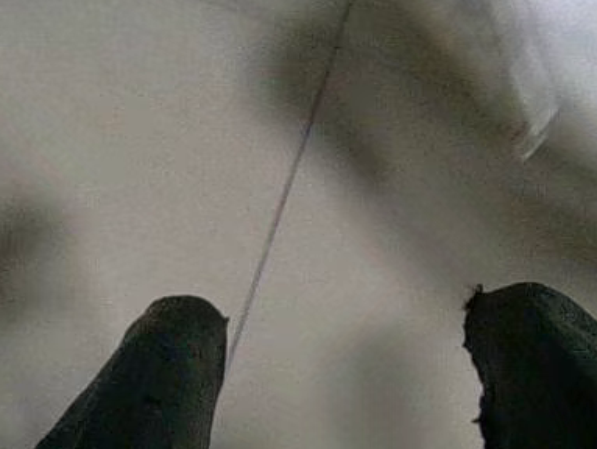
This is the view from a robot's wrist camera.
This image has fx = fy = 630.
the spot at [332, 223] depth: 736 millimeters
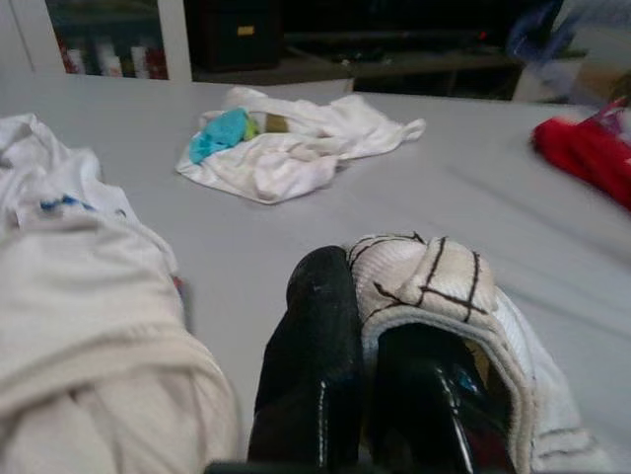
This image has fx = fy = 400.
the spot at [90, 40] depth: 1069 millimeters
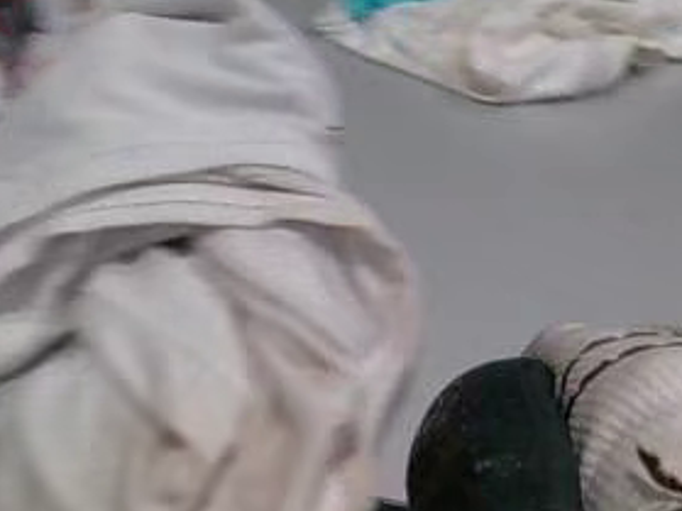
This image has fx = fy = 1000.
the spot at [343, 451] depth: 255 millimeters
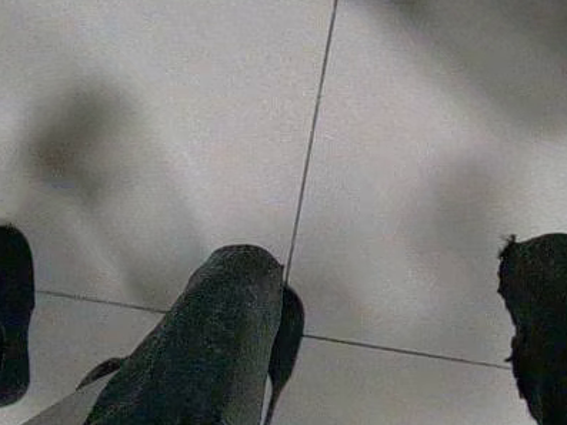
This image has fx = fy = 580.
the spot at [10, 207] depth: 675 millimeters
